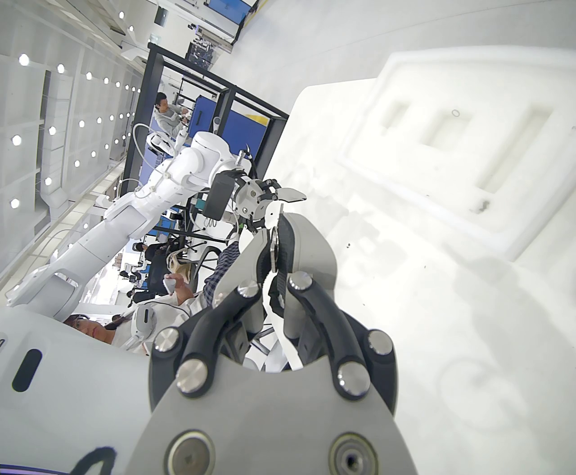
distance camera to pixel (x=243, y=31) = 4.494 m
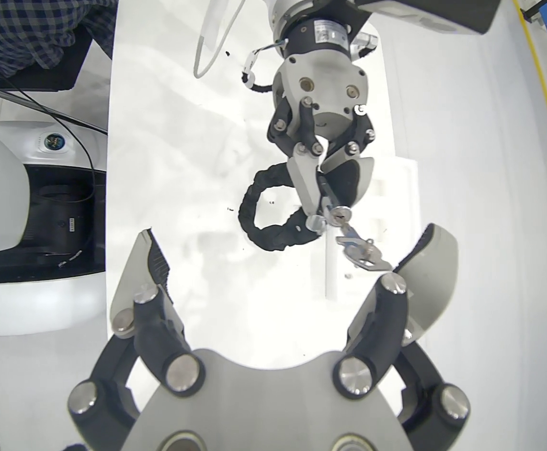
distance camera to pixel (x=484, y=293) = 1.357 m
